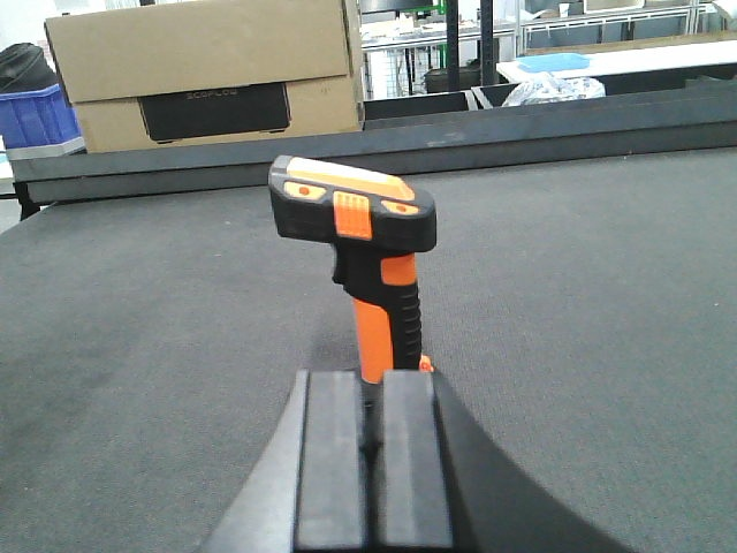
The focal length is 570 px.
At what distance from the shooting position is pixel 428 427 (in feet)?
0.311

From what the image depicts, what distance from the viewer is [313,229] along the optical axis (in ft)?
1.102

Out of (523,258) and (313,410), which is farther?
(523,258)

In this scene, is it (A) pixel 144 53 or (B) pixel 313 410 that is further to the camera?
(A) pixel 144 53

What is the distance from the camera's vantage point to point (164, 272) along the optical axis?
68.7cm

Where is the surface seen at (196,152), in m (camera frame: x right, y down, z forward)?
(-0.294, -0.179, 0.964)

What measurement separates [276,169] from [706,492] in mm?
302

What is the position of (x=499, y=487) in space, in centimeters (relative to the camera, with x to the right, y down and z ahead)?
(1.8, 3.2, 8.1)

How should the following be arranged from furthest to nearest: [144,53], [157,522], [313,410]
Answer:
1. [144,53]
2. [157,522]
3. [313,410]

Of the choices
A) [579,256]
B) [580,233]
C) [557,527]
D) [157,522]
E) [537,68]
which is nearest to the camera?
[557,527]

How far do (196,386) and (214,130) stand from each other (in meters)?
0.620

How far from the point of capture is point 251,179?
0.979m

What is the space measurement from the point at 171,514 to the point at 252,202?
0.615 meters

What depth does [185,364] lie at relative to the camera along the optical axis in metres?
0.497

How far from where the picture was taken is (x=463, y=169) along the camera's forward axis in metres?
0.941

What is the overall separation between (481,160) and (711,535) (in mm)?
711

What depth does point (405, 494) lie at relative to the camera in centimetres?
8.0

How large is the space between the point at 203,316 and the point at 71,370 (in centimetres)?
12.3

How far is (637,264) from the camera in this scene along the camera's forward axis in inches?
22.56

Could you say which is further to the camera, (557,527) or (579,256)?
(579,256)

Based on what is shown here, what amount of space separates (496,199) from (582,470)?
496 mm

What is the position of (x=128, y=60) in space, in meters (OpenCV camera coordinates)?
(-0.390, -0.319, 0.925)

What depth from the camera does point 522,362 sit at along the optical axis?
0.447 meters
